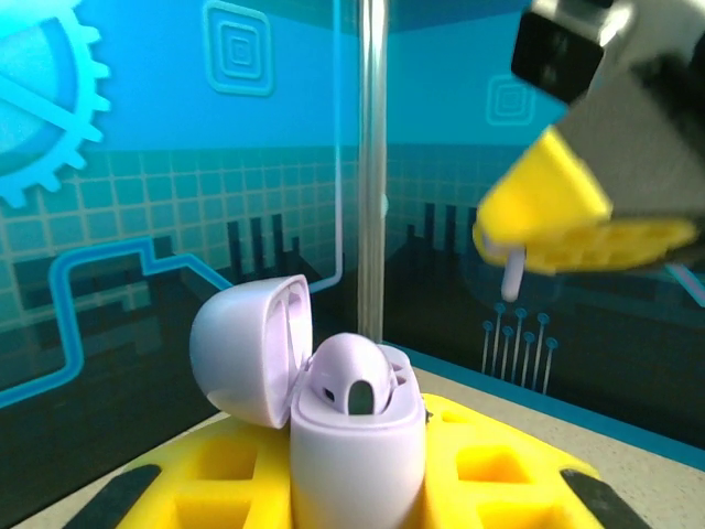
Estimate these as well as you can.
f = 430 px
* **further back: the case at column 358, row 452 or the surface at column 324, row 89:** the surface at column 324, row 89
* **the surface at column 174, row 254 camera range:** 58 centimeters
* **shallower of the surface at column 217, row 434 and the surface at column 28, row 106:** the surface at column 217, row 434
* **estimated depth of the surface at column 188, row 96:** 56 centimeters
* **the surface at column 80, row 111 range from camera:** 47 centimeters
